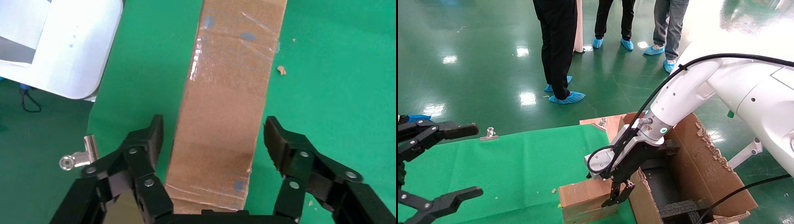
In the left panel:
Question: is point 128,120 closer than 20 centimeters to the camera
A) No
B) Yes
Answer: A

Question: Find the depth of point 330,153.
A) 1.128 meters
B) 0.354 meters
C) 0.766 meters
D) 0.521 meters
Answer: B

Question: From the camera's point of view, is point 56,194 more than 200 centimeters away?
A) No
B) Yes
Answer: A

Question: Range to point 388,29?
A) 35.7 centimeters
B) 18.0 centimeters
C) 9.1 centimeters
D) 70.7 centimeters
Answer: A

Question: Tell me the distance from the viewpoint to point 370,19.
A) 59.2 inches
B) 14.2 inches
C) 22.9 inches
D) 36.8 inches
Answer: B

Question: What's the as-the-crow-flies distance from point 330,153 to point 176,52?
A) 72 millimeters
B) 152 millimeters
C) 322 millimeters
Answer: C

